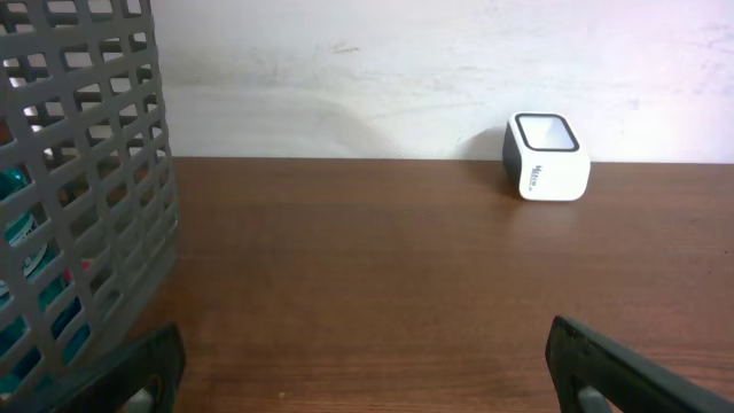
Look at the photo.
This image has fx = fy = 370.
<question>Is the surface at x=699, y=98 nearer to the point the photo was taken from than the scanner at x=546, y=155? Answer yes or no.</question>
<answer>No.</answer>
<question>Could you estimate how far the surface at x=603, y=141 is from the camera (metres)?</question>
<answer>0.614 metres.</answer>
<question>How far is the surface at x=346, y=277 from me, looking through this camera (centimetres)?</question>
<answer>37.2 centimetres.</answer>
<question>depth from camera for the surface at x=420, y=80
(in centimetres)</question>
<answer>57.2 centimetres.</answer>
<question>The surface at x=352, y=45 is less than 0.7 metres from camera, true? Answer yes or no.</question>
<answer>Yes.</answer>
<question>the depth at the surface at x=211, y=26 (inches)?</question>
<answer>21.3 inches.</answer>
